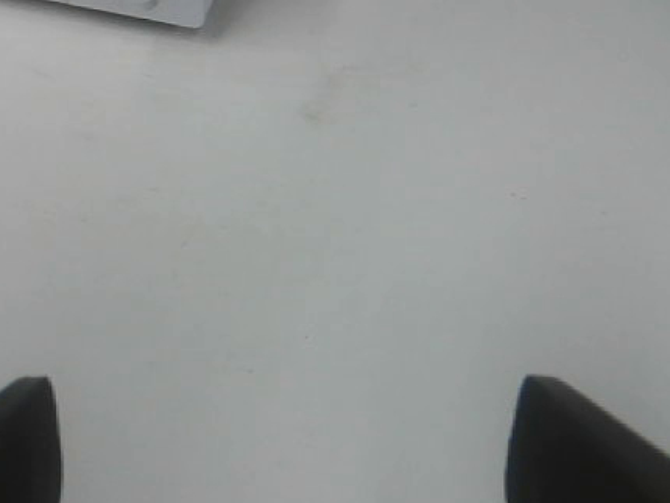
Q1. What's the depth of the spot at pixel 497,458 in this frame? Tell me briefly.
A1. About 38.2 centimeters from the camera.

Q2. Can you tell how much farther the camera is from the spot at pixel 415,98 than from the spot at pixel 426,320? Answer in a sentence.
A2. It's 8.7 centimeters farther away.

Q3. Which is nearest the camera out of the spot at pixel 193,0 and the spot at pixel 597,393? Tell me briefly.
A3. The spot at pixel 597,393, I think.

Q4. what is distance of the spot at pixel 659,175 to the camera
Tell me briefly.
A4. 49.4 centimeters or so.

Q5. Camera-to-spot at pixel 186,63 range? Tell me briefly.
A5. 50.3 centimeters.

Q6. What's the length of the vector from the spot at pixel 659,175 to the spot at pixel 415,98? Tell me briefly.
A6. Looks like 15.6 centimeters.

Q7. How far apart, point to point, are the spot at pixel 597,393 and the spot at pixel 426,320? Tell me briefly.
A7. About 9.1 centimeters.

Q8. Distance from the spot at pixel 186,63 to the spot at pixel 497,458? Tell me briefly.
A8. Just about 30.8 centimeters.

